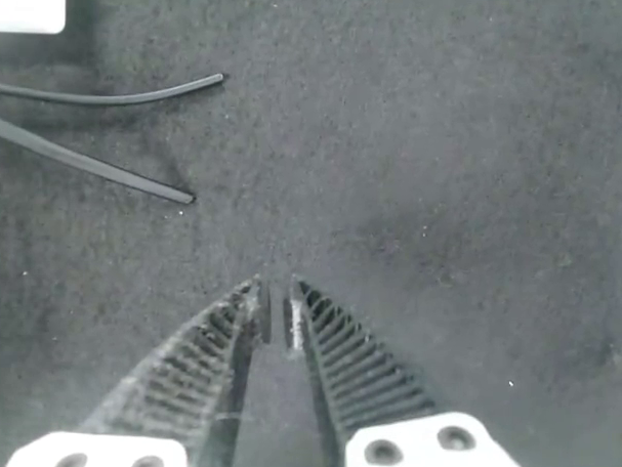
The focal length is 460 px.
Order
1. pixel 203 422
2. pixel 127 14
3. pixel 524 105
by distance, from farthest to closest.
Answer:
1. pixel 524 105
2. pixel 127 14
3. pixel 203 422

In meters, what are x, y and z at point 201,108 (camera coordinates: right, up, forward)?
(-0.039, 0.045, 0.166)

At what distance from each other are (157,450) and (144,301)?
108 millimetres

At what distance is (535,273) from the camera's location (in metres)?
0.191

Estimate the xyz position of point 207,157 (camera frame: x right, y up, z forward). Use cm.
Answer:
(-3.8, 2.8, 16.9)

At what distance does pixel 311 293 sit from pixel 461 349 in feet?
0.321

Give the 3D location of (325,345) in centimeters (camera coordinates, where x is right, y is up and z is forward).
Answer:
(0.3, -2.5, 10.3)

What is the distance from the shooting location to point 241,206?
6.81 inches

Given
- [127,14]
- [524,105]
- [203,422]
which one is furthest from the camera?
[524,105]

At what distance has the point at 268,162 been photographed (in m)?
0.172

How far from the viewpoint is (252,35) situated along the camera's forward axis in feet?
0.539

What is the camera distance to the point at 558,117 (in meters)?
0.182

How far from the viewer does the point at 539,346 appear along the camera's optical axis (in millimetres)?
196

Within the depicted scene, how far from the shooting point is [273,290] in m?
0.179

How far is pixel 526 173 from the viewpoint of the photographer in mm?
184

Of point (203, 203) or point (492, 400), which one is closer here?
point (203, 203)

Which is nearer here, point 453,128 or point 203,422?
point 203,422

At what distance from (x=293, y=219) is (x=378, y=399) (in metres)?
0.098

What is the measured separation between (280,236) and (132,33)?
0.087 m

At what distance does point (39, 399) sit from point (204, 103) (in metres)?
0.126

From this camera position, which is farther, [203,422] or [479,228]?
[479,228]

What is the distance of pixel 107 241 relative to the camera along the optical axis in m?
0.169

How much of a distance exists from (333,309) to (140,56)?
0.113 metres
